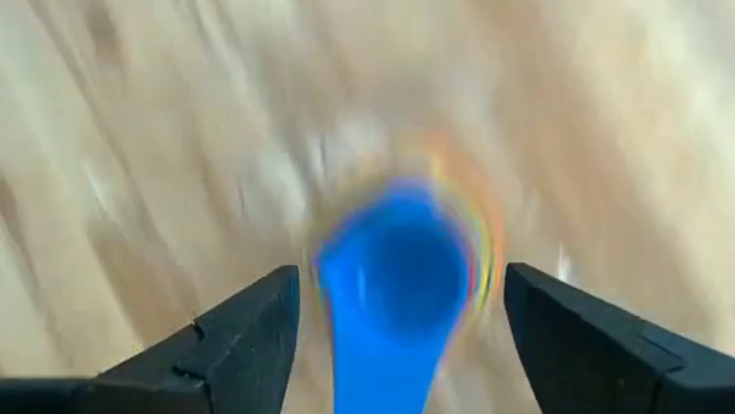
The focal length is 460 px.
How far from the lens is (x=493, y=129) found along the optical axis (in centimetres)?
23.9

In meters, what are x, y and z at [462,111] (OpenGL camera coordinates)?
(0.050, 0.050, -0.239)

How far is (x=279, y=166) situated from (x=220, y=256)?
62mm

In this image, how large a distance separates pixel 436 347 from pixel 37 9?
0.295 metres

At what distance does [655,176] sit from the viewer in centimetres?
23.4

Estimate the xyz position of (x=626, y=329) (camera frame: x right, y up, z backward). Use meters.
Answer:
(0.041, -0.019, -0.072)

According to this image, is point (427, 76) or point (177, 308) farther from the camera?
point (177, 308)

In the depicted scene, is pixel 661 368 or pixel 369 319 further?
pixel 369 319

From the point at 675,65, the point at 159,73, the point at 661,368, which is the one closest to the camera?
the point at 661,368

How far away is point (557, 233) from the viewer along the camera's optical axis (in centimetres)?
24.0

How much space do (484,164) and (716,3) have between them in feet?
0.453

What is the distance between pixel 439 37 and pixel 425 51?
10mm

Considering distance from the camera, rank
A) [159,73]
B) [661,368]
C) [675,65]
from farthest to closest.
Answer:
1. [159,73]
2. [675,65]
3. [661,368]

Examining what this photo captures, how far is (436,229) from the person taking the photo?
0.241m

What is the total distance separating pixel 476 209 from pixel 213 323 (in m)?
0.189

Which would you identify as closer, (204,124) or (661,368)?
(661,368)

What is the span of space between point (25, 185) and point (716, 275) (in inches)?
15.22

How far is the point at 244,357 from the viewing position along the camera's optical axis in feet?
0.225

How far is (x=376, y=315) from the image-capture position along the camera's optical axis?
0.244 metres

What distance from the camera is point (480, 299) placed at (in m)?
0.246

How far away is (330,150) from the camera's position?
0.247m

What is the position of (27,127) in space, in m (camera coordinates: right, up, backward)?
(-0.199, 0.047, -0.262)

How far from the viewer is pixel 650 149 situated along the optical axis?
9.17 inches
